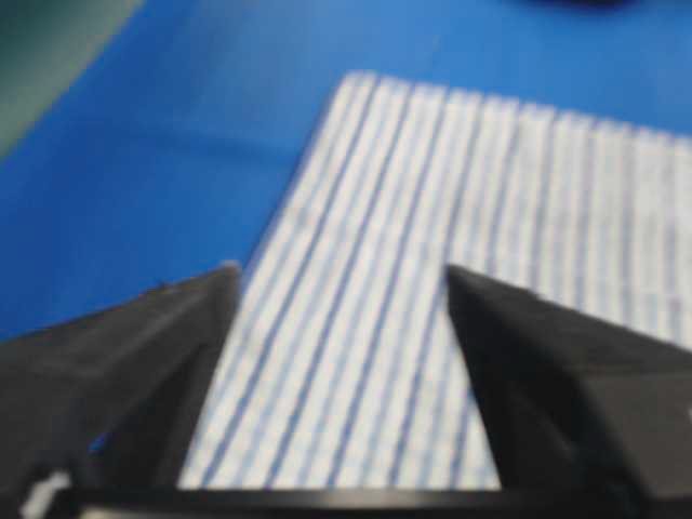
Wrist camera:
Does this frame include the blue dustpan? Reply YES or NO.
NO
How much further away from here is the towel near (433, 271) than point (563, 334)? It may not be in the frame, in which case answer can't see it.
298 mm
